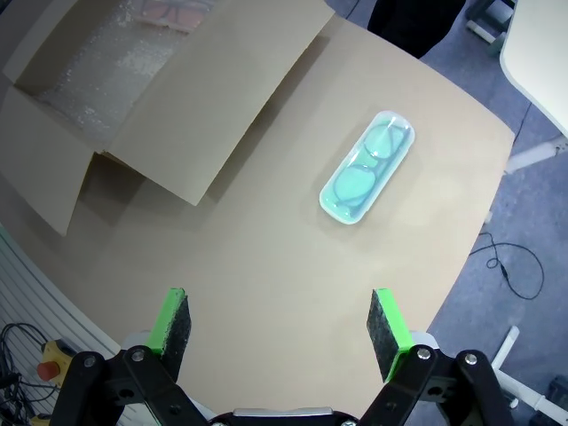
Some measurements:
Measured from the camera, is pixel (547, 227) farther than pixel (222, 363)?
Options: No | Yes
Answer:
Yes
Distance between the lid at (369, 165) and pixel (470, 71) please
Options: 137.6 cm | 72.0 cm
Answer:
137.6 cm
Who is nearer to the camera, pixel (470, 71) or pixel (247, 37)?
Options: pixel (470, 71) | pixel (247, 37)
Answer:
pixel (247, 37)
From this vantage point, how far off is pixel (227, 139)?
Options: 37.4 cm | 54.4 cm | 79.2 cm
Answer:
37.4 cm
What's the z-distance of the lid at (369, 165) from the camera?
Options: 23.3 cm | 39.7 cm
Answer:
39.7 cm
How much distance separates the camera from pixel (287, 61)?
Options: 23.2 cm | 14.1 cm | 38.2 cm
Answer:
38.2 cm
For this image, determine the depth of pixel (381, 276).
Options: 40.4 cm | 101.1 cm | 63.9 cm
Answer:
40.4 cm
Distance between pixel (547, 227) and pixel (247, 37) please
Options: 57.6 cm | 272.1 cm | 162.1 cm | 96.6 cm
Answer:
162.1 cm
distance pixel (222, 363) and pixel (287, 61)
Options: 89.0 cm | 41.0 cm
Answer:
41.0 cm
